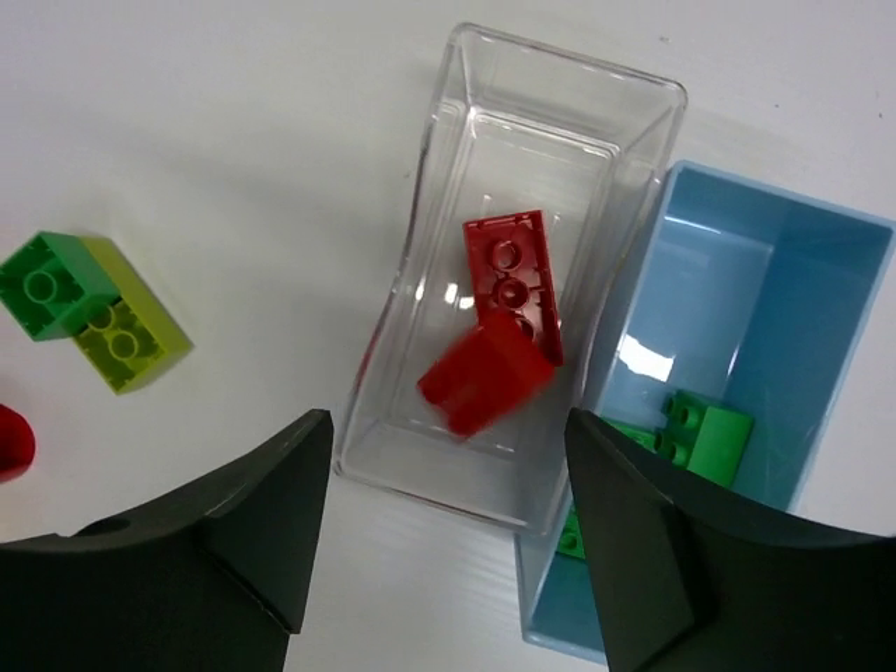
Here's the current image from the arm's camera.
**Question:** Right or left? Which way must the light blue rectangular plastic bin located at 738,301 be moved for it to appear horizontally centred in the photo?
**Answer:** left

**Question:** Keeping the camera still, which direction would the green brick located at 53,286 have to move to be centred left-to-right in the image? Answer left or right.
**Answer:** right

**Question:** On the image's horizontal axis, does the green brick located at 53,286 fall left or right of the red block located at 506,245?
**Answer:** left

